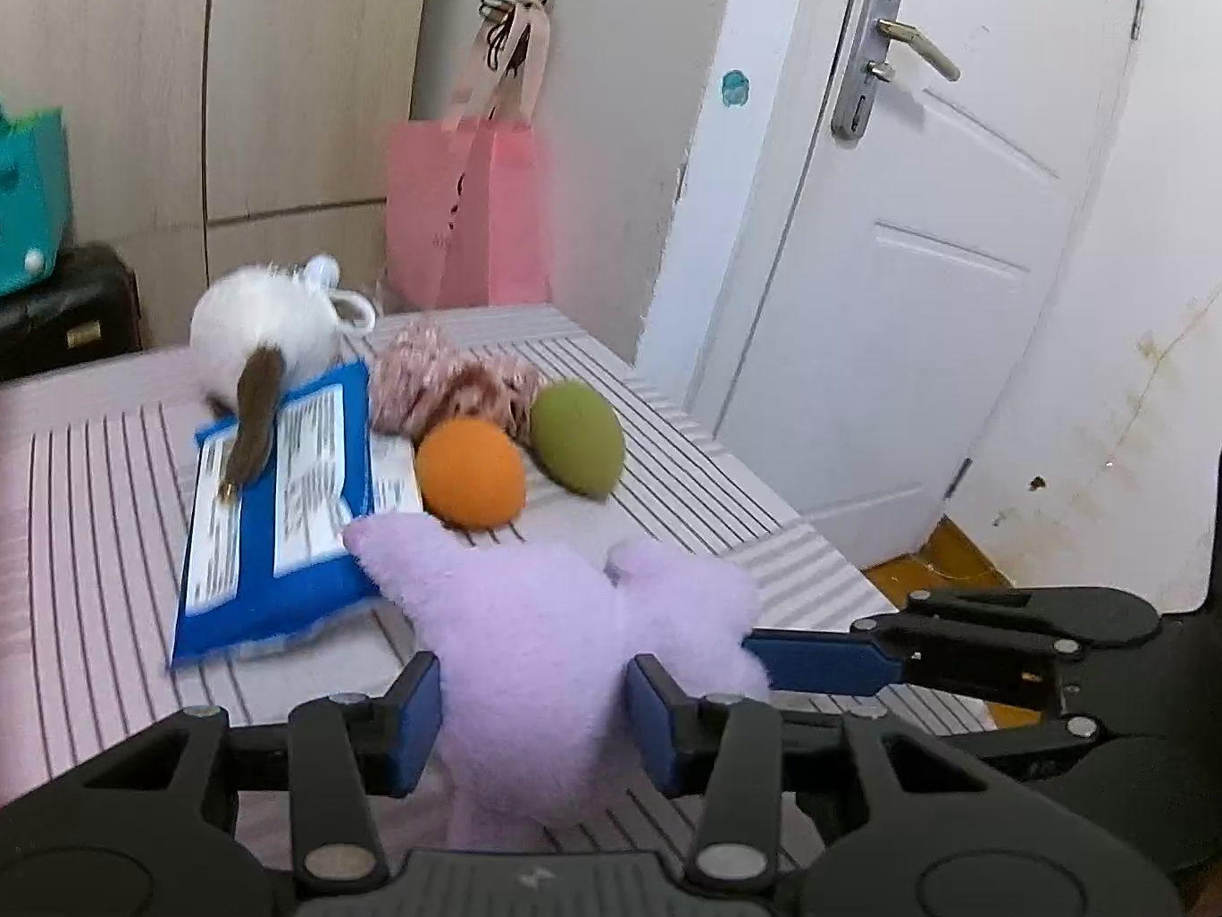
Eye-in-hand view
> Would you mind estimating how wide the green egg located at (579, 447) is (cm)? A rough figure will do. Answer in a sentence.
The breadth of the green egg located at (579, 447) is about 4 centimeters.
> i need the depth for the black suitcase located at (83, 314)
Use cm. A rough figure will do. Answer in a sentence.
The z-distance from the camera to the black suitcase located at (83, 314) is 67 centimeters.
> Distance between the black suitcase located at (83, 314) and the green egg located at (579, 447) please
Use cm. A rough figure will do. Answer in a sentence.
From the black suitcase located at (83, 314) to the green egg located at (579, 447) it is 73 centimeters.
> For this image, determine the depth of the teal felt tote located at (13, 197). Use cm. A rough figure will do. Answer in a sentence.
Looking through the camera, the teal felt tote located at (13, 197) is about 54 centimeters away.
